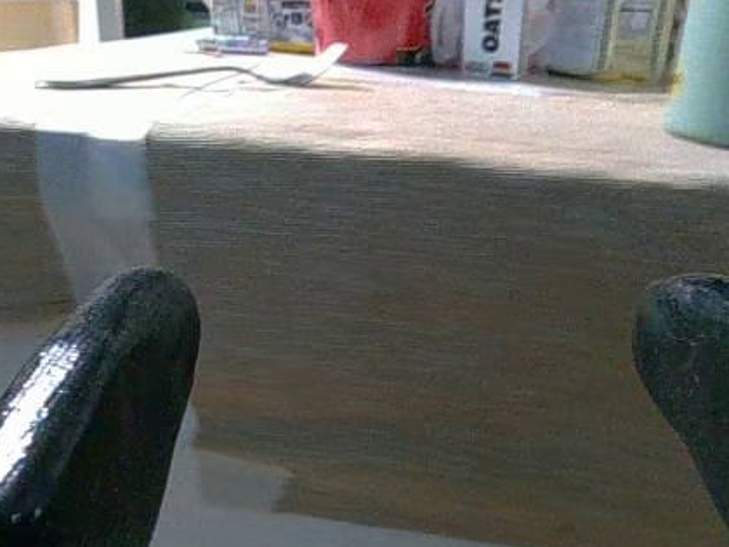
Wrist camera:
**Question:** Of the two, point (x=462, y=341) and point (x=726, y=384), which one is farther back?
**Answer:** point (x=462, y=341)

**Question:** Who's farther from the camera here, point (x=304, y=125) or point (x=301, y=523)?
**Answer:** point (x=301, y=523)

**Question:** How far off is point (x=412, y=384) from whoever took this picture (centimetres)?
**Answer:** 29.2 centimetres

**Question:** How distant is point (x=301, y=523) from point (x=462, y=341) (centimetres)?
**Answer:** 13.3 centimetres

**Question:** What's the z-distance of point (x=131, y=408) from the camera (centimetres)?
**Answer:** 7.4 centimetres

